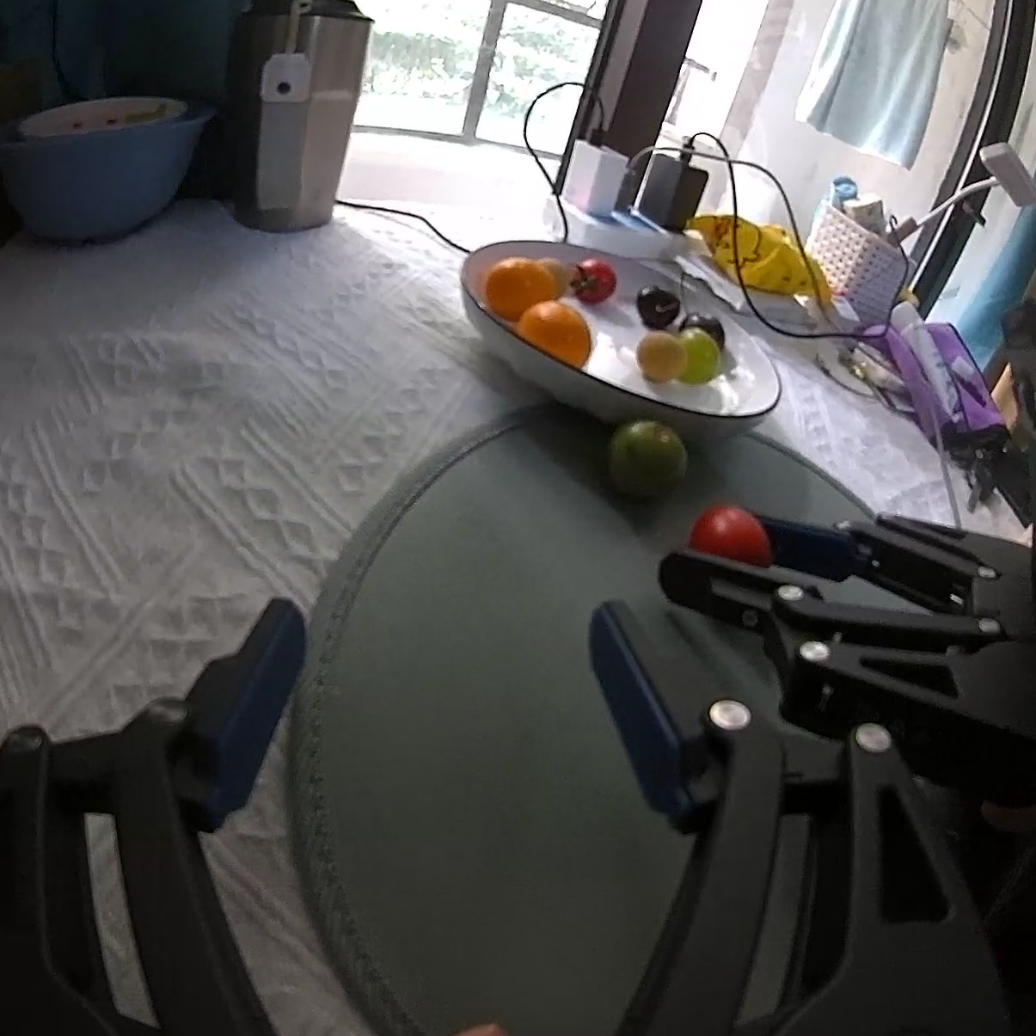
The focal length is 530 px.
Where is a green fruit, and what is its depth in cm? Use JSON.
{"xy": [649, 459], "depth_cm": 17.8}
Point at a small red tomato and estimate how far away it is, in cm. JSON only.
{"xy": [726, 532], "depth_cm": 15.7}
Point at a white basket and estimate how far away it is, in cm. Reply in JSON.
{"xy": [864, 268], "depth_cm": 36.3}
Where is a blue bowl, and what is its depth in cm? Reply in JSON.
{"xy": [95, 183], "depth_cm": 22.2}
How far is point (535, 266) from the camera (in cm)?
25.0
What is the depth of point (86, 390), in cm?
18.0
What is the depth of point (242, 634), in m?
0.133
